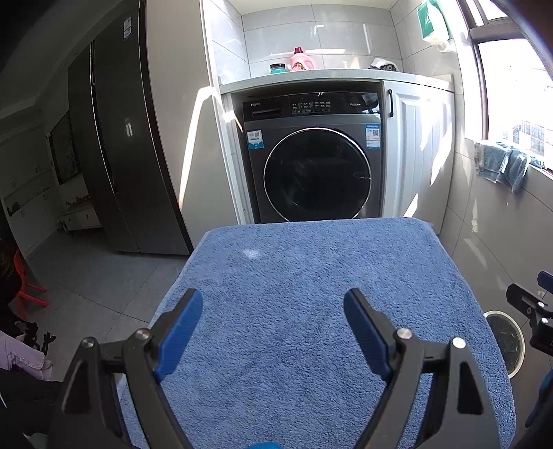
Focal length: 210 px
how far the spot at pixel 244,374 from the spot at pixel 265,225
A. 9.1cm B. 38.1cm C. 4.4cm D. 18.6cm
B
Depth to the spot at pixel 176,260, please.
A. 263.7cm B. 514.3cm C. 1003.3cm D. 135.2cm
D
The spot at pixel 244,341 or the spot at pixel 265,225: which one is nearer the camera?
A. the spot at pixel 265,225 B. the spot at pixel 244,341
B
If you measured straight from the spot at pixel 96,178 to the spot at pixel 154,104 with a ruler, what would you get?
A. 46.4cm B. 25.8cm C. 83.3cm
C
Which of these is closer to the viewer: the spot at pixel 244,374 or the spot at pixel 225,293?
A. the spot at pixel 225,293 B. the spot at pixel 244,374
B
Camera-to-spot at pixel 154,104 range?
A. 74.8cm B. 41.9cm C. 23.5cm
A
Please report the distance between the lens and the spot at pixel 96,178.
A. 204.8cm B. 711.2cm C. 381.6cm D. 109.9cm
D
